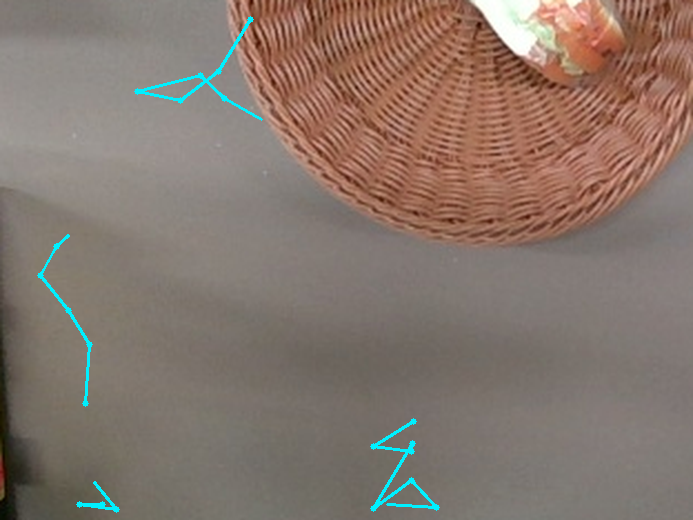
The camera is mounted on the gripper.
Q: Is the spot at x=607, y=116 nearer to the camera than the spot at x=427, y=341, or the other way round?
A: the spot at x=607, y=116
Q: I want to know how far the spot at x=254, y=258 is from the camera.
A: 62.7 cm
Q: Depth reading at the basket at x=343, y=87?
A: 56.8 cm
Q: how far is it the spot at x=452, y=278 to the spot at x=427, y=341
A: 5.0 cm
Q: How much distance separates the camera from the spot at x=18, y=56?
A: 62.9 cm
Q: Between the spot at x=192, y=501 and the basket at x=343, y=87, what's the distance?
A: 35.2 cm
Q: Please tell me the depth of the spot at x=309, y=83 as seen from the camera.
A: 56.0 cm
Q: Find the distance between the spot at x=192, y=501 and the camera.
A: 70.3 cm
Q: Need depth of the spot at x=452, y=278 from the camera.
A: 59.3 cm
